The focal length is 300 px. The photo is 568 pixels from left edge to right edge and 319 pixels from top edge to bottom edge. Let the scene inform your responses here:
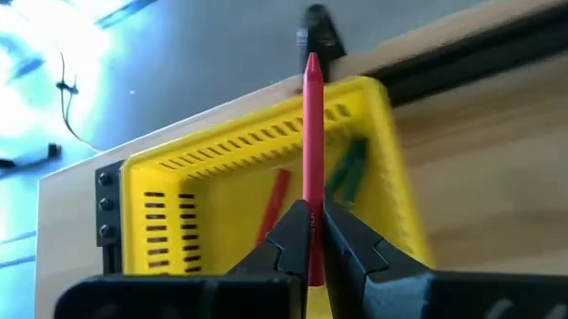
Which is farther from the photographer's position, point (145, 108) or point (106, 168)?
point (145, 108)

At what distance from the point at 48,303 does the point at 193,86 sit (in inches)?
47.22

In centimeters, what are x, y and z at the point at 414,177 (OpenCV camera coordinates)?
(7.5, 1.0, 17.2)

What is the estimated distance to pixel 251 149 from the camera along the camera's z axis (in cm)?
19.5

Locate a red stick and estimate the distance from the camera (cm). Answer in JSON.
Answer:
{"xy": [276, 195], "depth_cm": 19.5}

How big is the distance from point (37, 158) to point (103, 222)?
1.964 metres

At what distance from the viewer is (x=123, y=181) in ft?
0.695

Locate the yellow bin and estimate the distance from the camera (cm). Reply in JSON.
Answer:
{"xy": [213, 170], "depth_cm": 21.6}

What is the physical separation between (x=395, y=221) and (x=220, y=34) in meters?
1.390

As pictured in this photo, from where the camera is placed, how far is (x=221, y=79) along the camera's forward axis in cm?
131.1

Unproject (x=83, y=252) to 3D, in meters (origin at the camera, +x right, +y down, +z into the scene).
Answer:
(-0.178, 0.083, 0.270)

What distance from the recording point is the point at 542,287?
0.113 ft

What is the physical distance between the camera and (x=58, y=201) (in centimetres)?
30.1

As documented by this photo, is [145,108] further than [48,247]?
Yes

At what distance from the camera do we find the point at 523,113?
0.157 metres

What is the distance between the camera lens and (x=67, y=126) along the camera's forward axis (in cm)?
169.6

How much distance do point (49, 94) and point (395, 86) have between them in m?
2.254

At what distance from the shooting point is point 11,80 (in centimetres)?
204.6

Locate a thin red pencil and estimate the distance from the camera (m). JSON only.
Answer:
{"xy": [312, 123], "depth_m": 0.109}

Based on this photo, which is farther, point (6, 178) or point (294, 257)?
point (6, 178)
